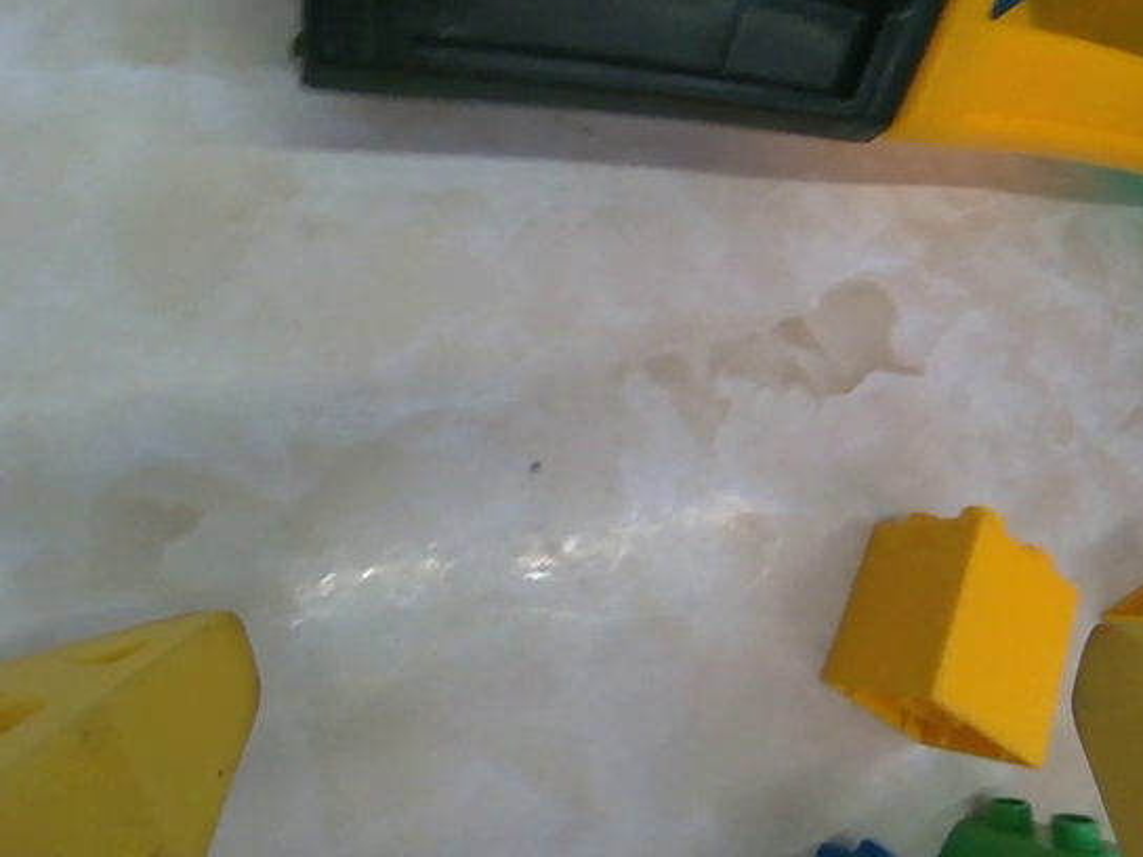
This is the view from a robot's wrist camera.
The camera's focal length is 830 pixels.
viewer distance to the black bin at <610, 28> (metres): 0.142
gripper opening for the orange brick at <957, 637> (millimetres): 44
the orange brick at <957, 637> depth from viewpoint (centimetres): 15.5
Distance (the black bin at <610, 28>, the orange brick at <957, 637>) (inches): 5.0
